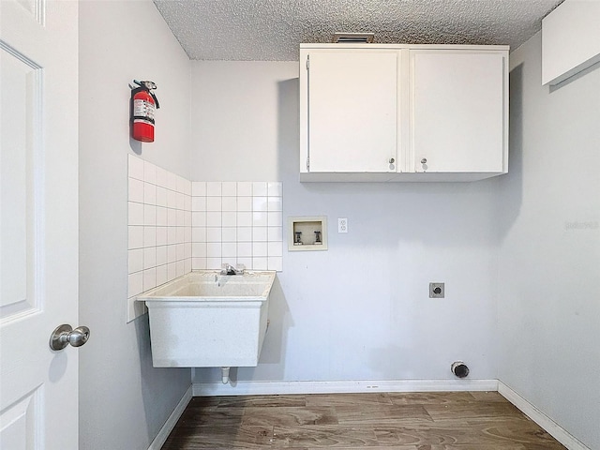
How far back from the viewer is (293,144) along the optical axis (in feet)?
7.54

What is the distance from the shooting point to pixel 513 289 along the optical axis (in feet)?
7.13

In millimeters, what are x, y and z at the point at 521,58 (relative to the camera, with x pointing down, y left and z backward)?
(-1057, -1408, -2072)

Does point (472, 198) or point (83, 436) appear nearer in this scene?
point (83, 436)

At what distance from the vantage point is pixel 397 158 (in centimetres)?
187

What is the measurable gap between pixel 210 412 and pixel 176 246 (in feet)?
3.55

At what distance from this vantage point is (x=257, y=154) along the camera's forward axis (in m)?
2.30

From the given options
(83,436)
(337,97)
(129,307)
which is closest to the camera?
(83,436)

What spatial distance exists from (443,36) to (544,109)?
72cm

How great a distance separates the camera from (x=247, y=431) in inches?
73.9

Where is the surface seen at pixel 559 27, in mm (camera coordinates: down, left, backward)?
(-1009, -1325, -1669)

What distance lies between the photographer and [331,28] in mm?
1889

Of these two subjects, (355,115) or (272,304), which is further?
(272,304)

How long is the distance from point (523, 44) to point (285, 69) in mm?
1523

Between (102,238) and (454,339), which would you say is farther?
(454,339)

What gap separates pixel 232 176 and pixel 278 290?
0.86 m

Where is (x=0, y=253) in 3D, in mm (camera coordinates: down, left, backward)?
(58, 604, -659)

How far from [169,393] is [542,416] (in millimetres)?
2172

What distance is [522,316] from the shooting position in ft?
6.84

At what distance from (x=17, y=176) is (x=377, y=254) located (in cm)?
201

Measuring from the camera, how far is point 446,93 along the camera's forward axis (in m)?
1.86

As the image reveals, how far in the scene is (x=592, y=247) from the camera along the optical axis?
5.19 ft

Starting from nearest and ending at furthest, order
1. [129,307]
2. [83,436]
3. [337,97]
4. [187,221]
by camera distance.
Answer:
[83,436]
[129,307]
[337,97]
[187,221]
